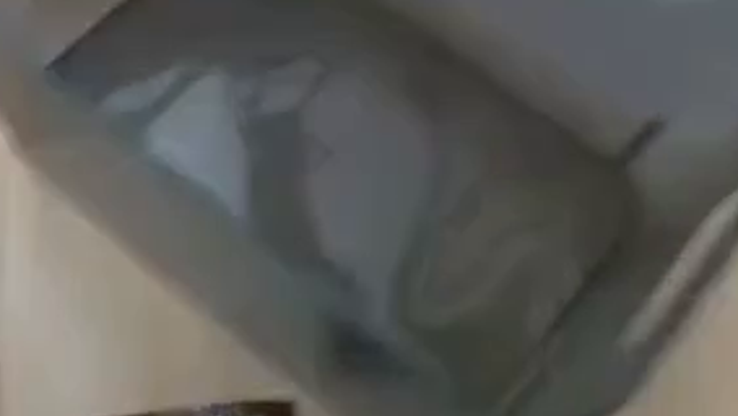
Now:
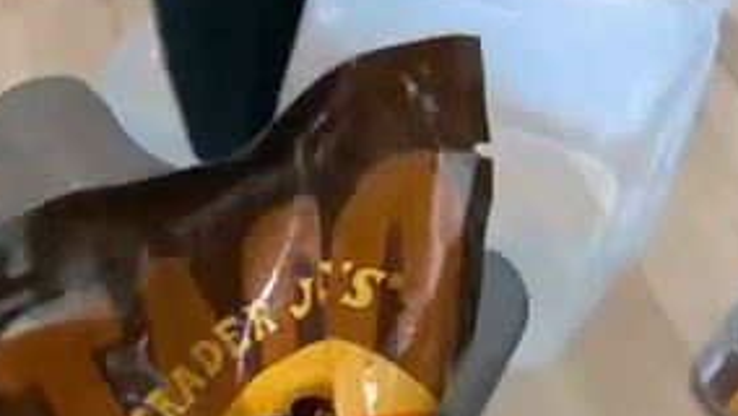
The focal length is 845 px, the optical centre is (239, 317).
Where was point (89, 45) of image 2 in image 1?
out of view
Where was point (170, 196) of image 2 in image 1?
moved
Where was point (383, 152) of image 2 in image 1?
moved
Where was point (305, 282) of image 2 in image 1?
moved
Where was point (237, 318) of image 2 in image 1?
moved
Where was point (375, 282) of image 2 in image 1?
moved
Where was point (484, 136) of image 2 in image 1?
moved
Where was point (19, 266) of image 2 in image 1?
moved
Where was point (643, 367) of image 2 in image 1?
out of view
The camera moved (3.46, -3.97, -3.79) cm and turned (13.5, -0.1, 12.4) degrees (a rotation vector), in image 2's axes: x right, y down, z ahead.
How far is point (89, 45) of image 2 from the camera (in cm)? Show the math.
In image 1: out of view, so can't triangulate
Depth: about 44.5 cm
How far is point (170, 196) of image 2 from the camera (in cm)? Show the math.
In image 1: it moved, so can't triangulate
Depth: about 10.9 cm
